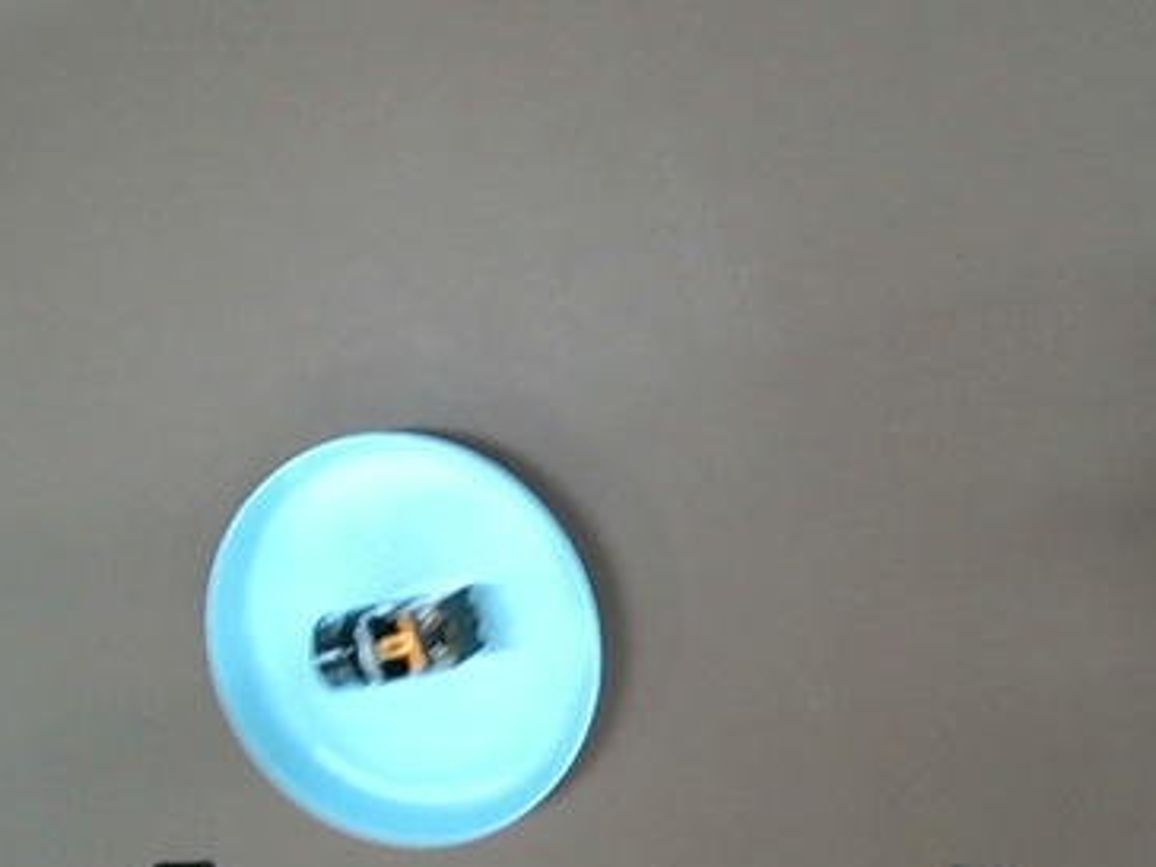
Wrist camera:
width of the light blue plate (cm): 18
the light blue plate distance from lens (cm): 55
